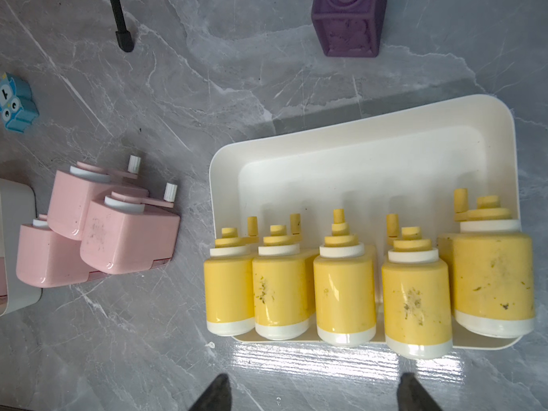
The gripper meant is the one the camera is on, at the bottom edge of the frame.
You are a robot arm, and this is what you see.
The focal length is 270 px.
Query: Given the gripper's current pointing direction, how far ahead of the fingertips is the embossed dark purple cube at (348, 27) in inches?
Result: Estimated 8.8 inches.
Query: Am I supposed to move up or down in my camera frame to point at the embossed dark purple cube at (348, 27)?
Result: Direction: up.
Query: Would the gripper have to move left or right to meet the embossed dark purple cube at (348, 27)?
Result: Right, no doubt.
